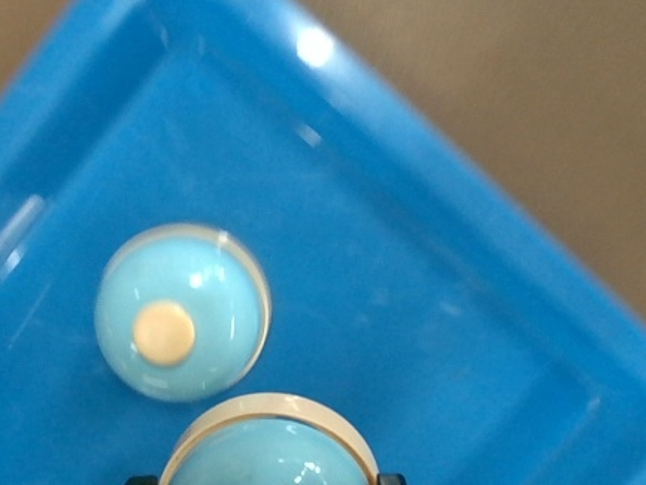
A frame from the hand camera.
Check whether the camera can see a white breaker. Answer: No
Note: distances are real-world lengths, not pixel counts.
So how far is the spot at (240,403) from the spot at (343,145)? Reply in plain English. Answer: About 10.1 centimetres.
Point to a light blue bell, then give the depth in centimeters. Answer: (270,475), 12.9 centimetres
